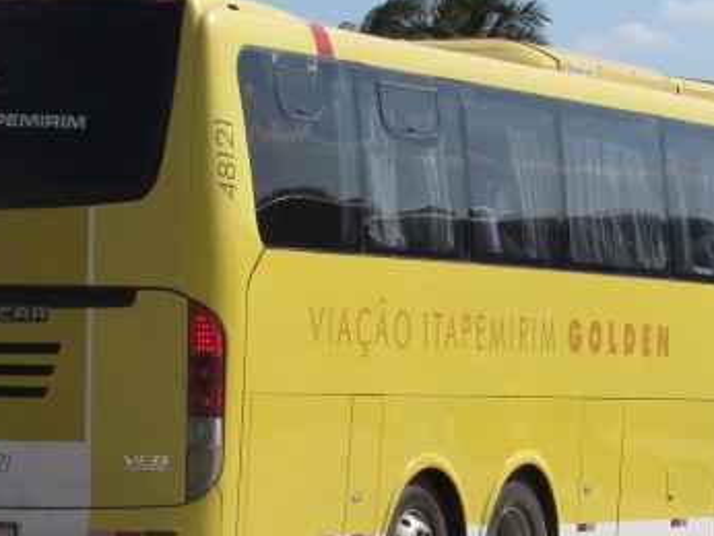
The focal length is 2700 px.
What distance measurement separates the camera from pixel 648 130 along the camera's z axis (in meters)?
19.2

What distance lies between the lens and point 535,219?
17520 millimetres

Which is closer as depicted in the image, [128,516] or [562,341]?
[128,516]

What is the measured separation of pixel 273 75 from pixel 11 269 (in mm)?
1826

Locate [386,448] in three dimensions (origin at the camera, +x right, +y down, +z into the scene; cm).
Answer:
(18, 107, 1592)

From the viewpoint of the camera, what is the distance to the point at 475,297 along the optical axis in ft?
55.1

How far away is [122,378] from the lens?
47.3 feet

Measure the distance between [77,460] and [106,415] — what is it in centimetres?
30

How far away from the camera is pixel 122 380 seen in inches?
568

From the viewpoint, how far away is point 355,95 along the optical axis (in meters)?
15.8

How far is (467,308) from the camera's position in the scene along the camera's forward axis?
54.8ft

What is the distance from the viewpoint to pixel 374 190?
52.0 ft

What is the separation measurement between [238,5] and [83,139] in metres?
1.22

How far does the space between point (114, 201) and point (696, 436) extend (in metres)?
6.61

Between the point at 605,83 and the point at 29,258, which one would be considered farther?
the point at 605,83

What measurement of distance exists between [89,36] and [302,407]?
2375mm

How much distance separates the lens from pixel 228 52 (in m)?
14.7

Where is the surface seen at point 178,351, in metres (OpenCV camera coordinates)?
(-0.95, 0.44, 14.34)

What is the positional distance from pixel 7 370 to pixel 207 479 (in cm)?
129

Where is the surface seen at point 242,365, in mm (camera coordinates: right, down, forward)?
(-615, 527, 14523)

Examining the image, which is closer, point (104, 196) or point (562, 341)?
point (104, 196)
